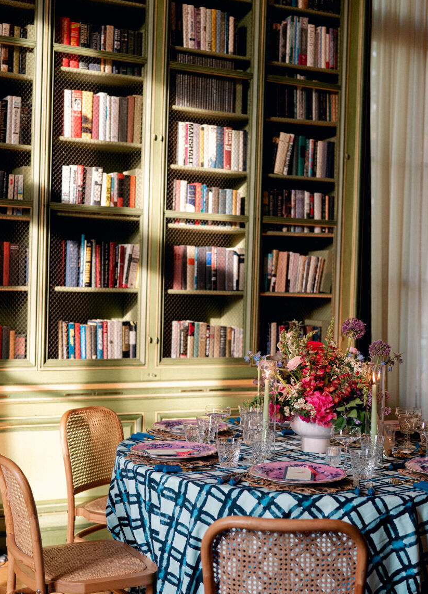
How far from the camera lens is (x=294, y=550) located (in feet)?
4.84

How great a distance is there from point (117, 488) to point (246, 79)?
2575 millimetres

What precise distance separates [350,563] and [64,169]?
2565mm

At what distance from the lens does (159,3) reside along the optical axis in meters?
3.54

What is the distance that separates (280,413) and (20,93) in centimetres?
224

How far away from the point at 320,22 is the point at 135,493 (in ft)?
10.5

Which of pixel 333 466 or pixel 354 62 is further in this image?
pixel 354 62

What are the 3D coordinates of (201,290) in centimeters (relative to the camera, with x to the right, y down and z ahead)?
(-7, -4, 371)

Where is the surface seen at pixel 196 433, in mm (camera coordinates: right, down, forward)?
(-63, 500, 2381)

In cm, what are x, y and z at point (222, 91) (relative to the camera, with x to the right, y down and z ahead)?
(5, -119, 377)

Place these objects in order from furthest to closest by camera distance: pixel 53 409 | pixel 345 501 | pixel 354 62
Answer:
pixel 354 62 → pixel 53 409 → pixel 345 501

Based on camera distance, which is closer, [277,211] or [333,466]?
[333,466]

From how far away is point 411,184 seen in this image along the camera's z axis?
13.7 ft

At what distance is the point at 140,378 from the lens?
3545mm

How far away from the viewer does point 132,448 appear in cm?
219

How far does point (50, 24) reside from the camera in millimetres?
3338

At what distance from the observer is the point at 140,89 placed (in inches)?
143

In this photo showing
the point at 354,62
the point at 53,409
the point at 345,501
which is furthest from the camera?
the point at 354,62

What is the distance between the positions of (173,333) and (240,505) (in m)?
1.94

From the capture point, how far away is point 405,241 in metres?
4.21

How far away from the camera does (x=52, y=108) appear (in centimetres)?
337

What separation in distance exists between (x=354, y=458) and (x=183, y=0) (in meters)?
2.93

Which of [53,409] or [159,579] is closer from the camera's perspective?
[159,579]
